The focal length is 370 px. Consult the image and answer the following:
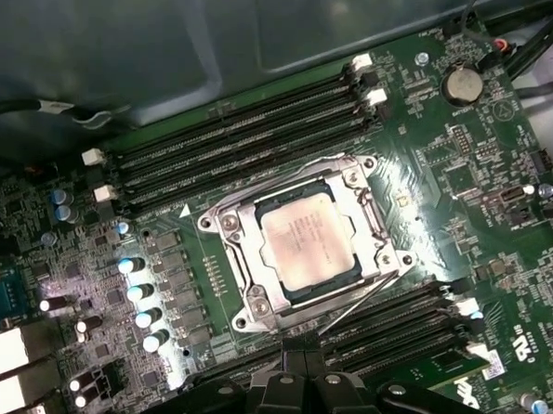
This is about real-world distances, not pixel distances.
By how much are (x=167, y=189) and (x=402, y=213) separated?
0.128m

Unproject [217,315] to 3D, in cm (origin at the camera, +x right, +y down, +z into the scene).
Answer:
(-3.1, 5.7, 19.2)

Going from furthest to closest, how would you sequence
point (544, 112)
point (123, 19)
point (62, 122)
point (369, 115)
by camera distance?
1. point (544, 112)
2. point (369, 115)
3. point (62, 122)
4. point (123, 19)

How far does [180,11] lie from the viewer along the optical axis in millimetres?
135

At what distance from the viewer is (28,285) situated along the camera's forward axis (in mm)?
194

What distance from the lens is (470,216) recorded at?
0.655 ft

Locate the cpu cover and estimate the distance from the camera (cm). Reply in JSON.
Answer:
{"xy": [370, 228], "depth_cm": 19.3}

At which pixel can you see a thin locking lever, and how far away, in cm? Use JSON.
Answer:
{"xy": [356, 304], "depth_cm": 19.2}

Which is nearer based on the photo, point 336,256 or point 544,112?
point 336,256

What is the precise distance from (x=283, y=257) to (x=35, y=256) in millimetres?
132

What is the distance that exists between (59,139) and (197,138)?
0.069 metres

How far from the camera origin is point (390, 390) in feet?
0.341

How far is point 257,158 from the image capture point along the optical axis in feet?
0.661

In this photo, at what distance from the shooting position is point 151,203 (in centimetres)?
19.7

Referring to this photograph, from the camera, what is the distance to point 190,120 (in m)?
0.204

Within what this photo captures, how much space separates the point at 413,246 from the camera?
197mm

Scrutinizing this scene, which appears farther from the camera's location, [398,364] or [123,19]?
[398,364]

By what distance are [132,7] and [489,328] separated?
0.722 ft

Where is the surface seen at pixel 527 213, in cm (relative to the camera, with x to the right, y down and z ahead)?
(13.4, 0.3, 19.4)
